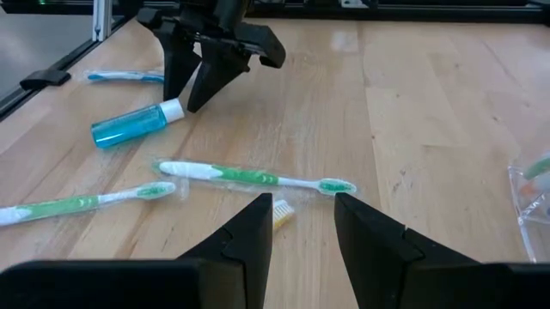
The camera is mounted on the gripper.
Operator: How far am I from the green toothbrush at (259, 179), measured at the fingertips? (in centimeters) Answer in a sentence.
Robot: The distance separating the green toothbrush at (259, 179) from the fingertips is 13.5 centimeters.
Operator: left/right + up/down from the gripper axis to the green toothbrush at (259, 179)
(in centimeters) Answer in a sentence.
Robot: To line the gripper up with the green toothbrush at (259, 179) in its own frame, it should move 2.6 centimeters left and 4.9 centimeters down.
